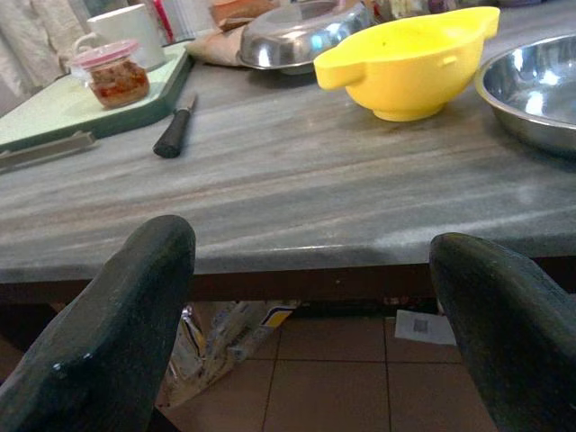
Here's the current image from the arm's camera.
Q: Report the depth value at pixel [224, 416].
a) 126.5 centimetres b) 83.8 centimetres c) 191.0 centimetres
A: b)
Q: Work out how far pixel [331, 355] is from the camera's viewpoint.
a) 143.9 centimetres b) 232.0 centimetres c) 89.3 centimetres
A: c)
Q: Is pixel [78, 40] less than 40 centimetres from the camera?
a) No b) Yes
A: a)
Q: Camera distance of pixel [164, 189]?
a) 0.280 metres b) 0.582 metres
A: a)
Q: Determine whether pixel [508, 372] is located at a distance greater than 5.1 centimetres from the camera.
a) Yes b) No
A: a)
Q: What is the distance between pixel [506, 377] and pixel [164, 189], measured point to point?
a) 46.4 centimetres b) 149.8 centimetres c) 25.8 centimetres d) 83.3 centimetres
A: c)
